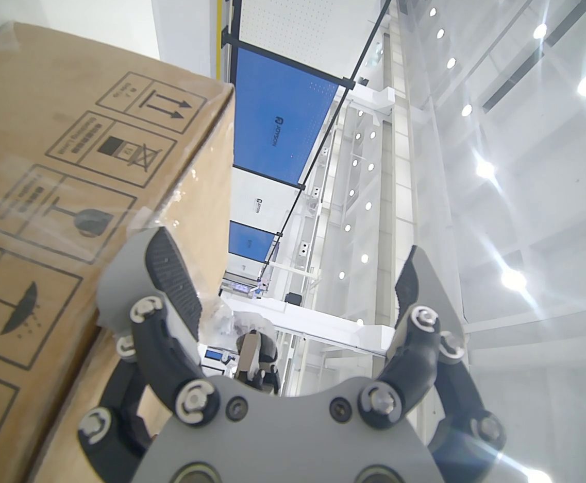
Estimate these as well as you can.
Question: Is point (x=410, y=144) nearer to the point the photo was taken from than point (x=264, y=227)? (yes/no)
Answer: no

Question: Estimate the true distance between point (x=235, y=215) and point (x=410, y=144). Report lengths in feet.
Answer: about 23.8 ft

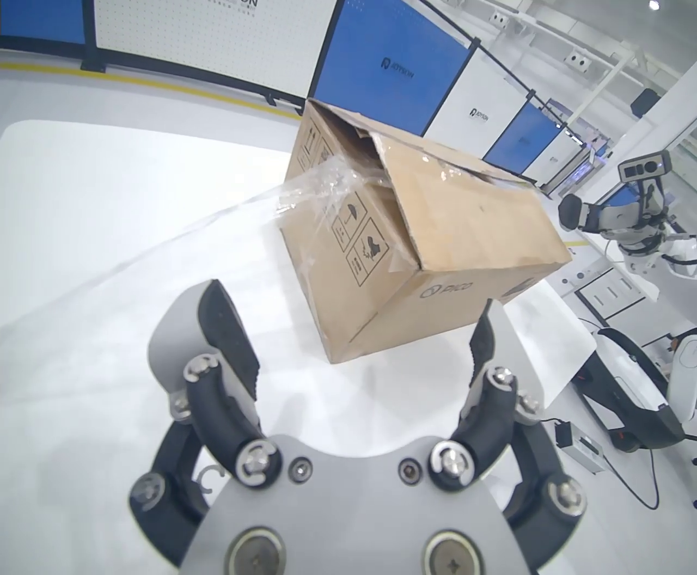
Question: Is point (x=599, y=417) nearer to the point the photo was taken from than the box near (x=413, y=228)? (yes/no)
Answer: no

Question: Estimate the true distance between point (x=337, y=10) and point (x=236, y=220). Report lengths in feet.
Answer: about 7.8 ft

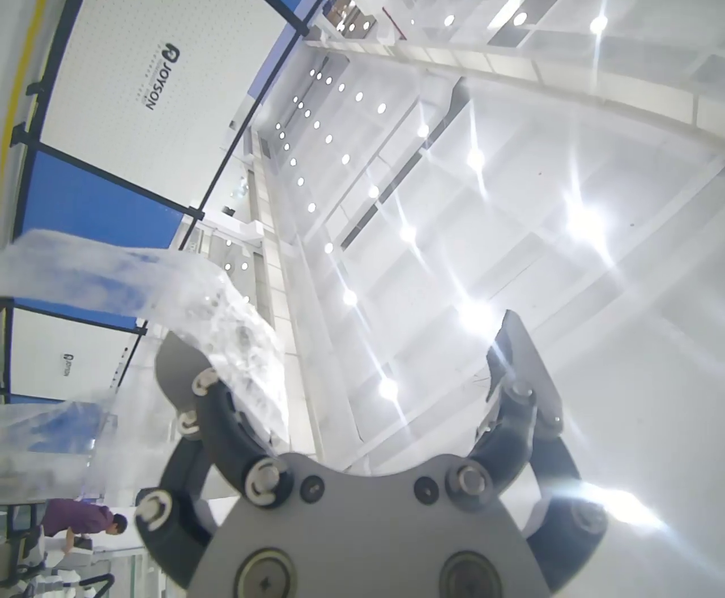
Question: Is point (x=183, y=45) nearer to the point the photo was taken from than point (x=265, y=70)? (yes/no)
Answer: yes

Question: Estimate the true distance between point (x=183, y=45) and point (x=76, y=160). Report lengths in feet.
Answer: about 3.3 ft

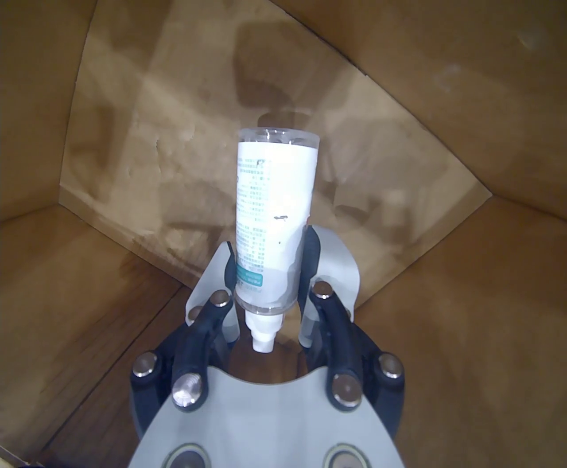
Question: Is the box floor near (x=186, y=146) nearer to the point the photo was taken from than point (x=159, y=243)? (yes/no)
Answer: yes

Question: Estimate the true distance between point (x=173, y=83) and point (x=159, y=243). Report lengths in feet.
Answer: about 0.4 ft

